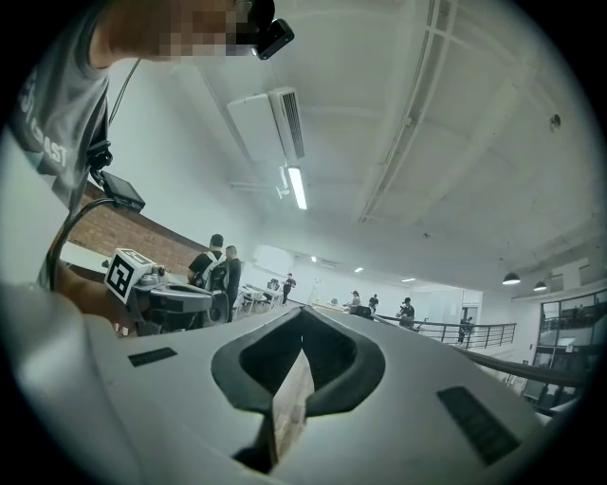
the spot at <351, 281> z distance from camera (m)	7.08
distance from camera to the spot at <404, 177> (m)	2.39
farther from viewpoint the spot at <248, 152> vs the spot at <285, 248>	spot at <285, 248>
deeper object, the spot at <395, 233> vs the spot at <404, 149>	spot at <395, 233>
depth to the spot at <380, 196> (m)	2.85
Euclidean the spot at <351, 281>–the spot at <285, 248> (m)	4.55
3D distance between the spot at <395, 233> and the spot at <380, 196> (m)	1.68
